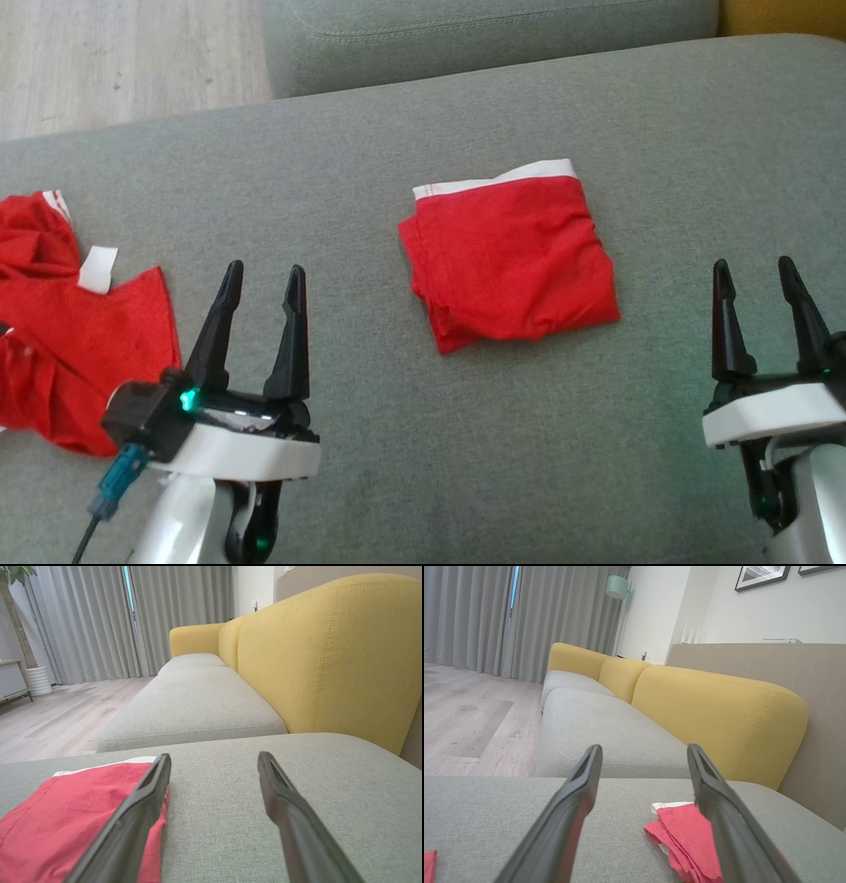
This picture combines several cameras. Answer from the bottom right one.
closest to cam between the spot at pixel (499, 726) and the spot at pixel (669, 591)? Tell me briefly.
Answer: Closer: the spot at pixel (499, 726)
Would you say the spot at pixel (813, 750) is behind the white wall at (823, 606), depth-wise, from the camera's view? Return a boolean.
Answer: false
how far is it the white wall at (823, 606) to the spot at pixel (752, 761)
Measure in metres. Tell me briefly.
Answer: approx 0.99 meters
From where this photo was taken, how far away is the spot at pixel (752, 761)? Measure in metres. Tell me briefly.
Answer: Roughly 0.74 meters from the viewpoint.
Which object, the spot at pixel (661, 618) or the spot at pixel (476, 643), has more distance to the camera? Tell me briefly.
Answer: The spot at pixel (476, 643), by depth.
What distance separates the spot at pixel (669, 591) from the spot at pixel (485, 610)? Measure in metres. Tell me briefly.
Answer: Close to 2.41 meters.
